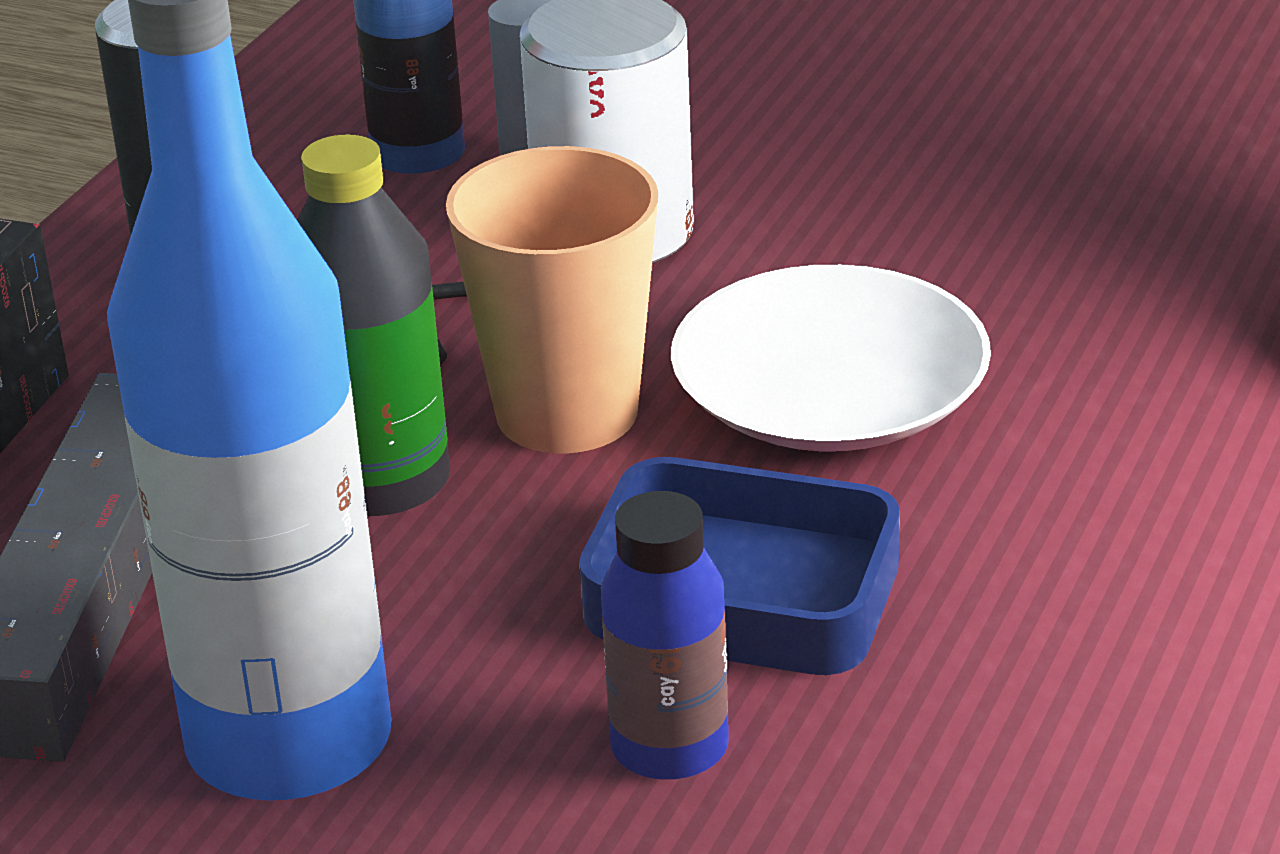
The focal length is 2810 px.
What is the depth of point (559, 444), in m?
1.161
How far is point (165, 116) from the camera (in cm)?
86.7
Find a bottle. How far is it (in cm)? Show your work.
Position in the image: (664, 640)
Edges: (603, 637), (725, 632)
Size in pixels = √((725 − 603)² + (637 − 632)²) = 122 px
Physical size ≈ 4.2 cm
Distance from the camera = focal length × physical size ÷ size in pixels = 2810 × 4.2 ÷ 122 = 96.7 cm
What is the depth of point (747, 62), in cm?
144.2
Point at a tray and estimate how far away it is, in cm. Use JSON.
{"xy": [774, 559], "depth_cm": 109.5}
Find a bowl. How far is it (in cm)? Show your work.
Position in the image: (830, 356)
Edges: (671, 358), (989, 358)
Size in pixels = 989 − 671 = 318 px
Physical size ≈ 13.2 cm
Distance from the camera = focal length × physical size ÷ size in pixels = 2810 × 13.2 ÷ 318 = 116.6 cm
